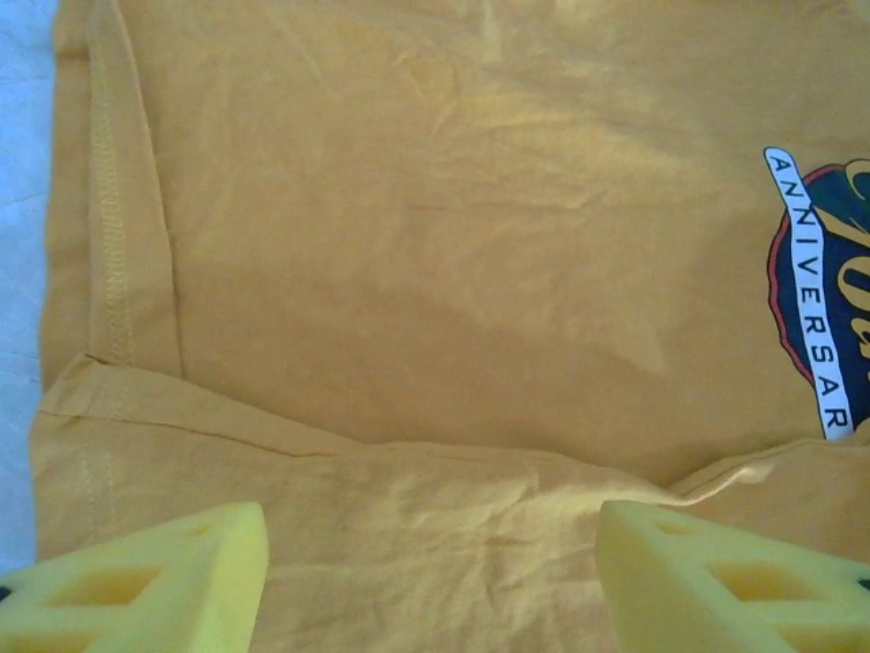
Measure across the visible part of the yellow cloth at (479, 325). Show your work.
Real span ≈ 30.6 cm
Endpoints: (44, 325), (776, 325)
Span in the image = 776 - 44 = 732 px
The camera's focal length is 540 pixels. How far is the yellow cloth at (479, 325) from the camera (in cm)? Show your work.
Distance = focal length · real span / span in the image = 540 · 30.6 / 732 = 22.6 cm
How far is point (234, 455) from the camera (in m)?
0.164
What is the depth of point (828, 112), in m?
0.302
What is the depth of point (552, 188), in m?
0.244
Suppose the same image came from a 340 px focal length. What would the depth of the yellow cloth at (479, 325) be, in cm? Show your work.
Distance = focal length · real span / span in the image = 340 · 30.6 / 732 = 14.2 cm
